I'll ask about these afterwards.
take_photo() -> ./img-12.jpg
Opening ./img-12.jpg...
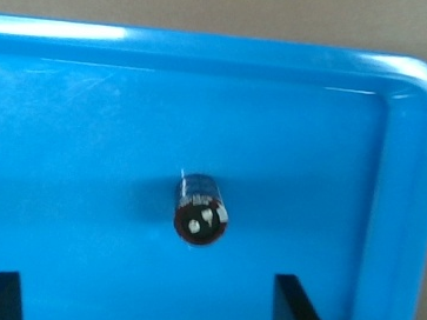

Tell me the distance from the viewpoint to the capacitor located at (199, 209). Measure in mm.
251mm.
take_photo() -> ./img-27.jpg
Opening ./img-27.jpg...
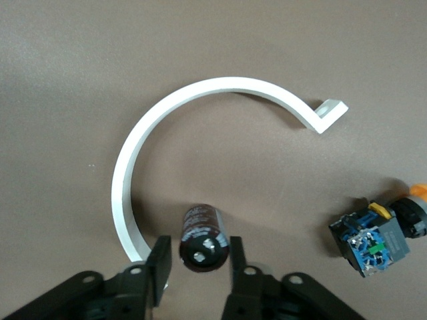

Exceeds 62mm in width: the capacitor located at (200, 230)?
No.
